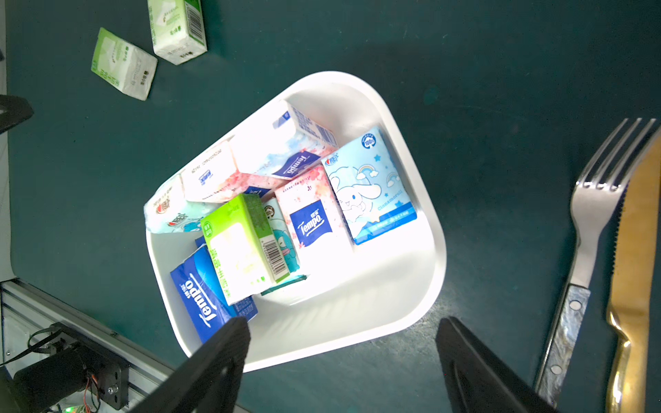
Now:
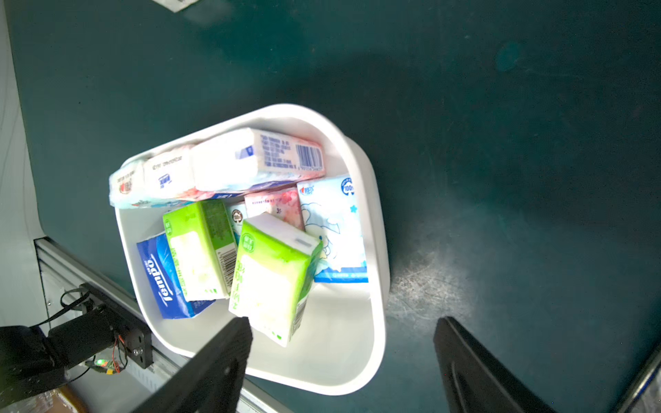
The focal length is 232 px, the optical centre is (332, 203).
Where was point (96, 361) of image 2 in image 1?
[64, 410]
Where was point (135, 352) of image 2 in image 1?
[110, 391]
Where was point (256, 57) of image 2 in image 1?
[245, 99]
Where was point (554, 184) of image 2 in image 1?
[473, 182]
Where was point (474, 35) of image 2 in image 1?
[406, 81]
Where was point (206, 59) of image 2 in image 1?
[201, 101]
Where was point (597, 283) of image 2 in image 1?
[513, 255]
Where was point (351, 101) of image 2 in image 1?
hidden
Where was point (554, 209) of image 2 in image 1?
[476, 201]
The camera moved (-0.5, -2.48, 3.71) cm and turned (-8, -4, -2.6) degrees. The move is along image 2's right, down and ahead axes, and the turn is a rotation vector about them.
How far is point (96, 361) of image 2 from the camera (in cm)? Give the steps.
Match in image 1: (64, 410)
Lens distortion: small, but non-square pixels can throw off triangulation
Depth by eye ≈ 41.0 cm
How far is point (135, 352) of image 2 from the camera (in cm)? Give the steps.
Match in image 1: (110, 391)
Lens distortion: small, but non-square pixels can throw off triangulation
Depth by eye ≈ 36.6 cm
